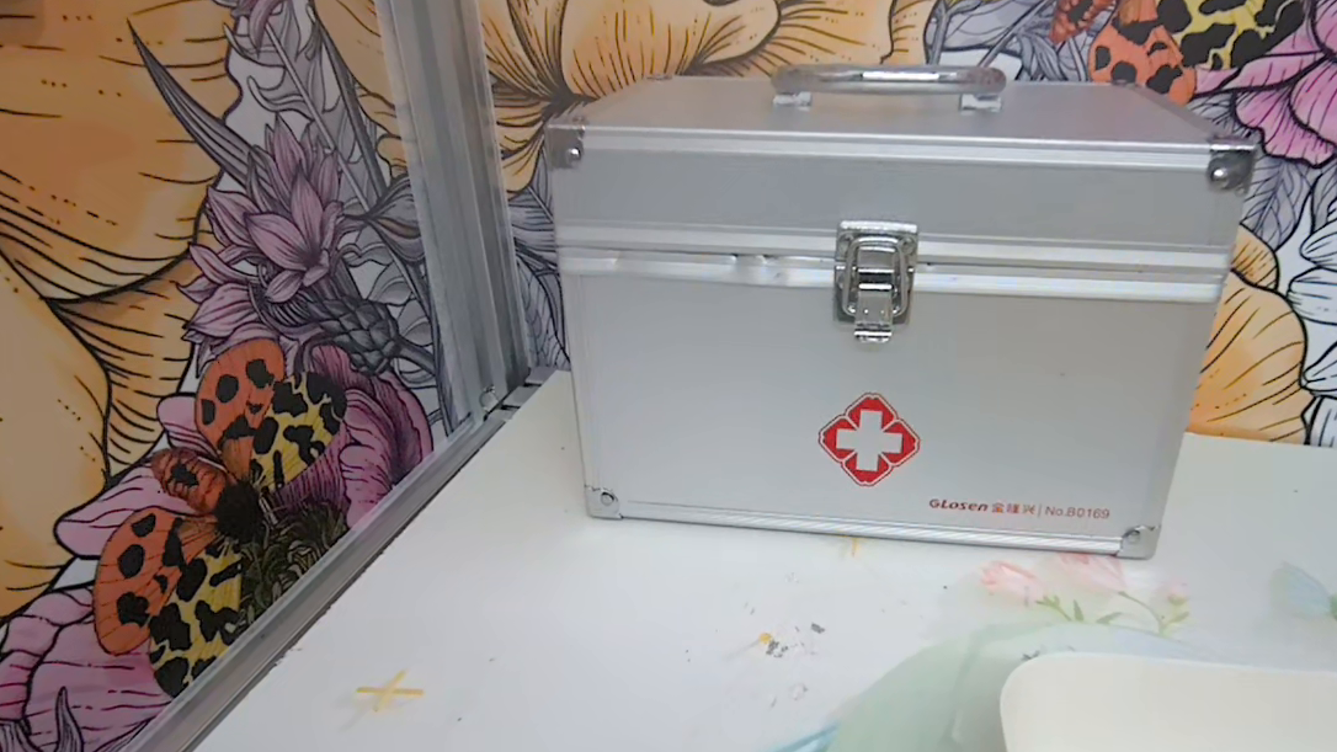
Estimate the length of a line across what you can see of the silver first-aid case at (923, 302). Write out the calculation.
Real size ≈ 24.4 cm
Endpoints: (561, 275), (1211, 324)
Size in pixels = √((1211 − 561)² + (324 − 275)²) = 652 px
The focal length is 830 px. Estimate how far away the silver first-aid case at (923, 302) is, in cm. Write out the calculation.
Distance = focal length × real size / size in pixels = 830 × 24.4 / 652 = 31.1 cm
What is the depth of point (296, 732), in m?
0.278
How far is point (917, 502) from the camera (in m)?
0.350
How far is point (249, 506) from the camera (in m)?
0.384
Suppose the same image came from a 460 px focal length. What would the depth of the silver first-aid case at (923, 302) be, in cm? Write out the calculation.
Distance = focal length × real size / size in pixels = 460 × 24.4 / 652 = 17.2 cm
